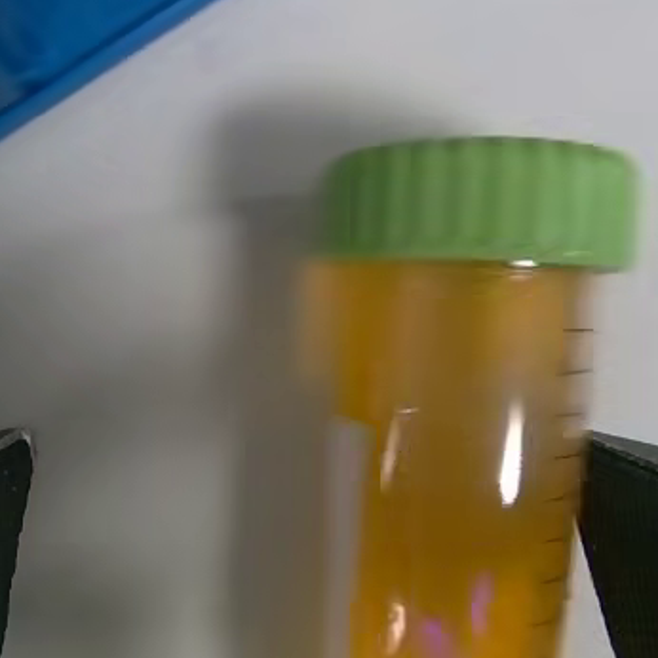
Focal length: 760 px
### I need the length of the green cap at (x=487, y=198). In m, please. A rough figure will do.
0.04

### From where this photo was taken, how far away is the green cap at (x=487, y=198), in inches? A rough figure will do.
3

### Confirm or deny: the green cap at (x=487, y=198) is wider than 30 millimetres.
no

